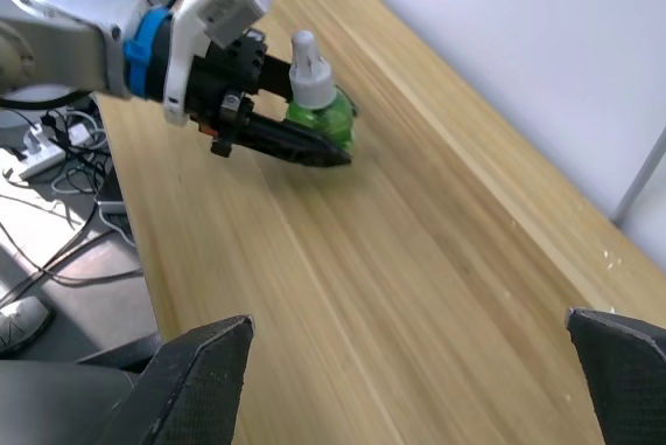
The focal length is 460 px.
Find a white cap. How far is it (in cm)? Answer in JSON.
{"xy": [312, 81], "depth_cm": 30.3}
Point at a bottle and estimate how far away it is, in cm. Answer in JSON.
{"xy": [320, 105], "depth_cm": 31.6}
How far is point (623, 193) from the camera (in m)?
0.29
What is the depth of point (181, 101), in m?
0.27
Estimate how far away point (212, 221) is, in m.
0.33
